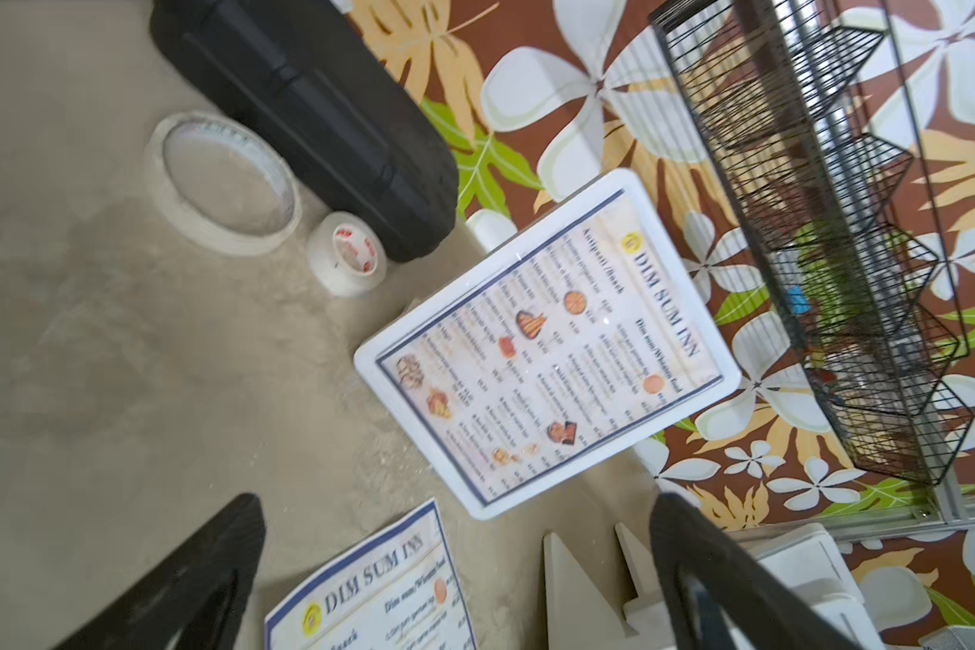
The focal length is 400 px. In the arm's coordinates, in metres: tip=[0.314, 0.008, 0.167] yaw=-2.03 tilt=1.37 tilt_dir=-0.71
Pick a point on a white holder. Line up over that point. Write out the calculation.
White holder: pixel (580, 603)
Where the gripper would land: (176, 597)
Error right in the picture ≈ 0.357 m
Error up in the picture ≈ 0.037 m
Picture right, in the arm's axes = (cos(yaw), sin(yaw)) = (cos(-2.03), sin(-2.03)) = (-0.443, -0.896)
Picture up, in the arm's axes = (-sin(yaw), cos(yaw)) = (0.896, -0.443)
Move = error right · picture right + error up · picture up = 0.357 · (-0.443, -0.896) + 0.037 · (0.896, -0.443) = (-0.125, -0.336) m
New position = tip + move = (0.314, 0.008) + (-0.125, -0.336) = (0.189, -0.328) m
Length of the move = √((-0.125)² + (-0.336)²) = 0.358 m
Lined up to begin with (within 0.02 m)? 0.358 ≥ 0.02, so no
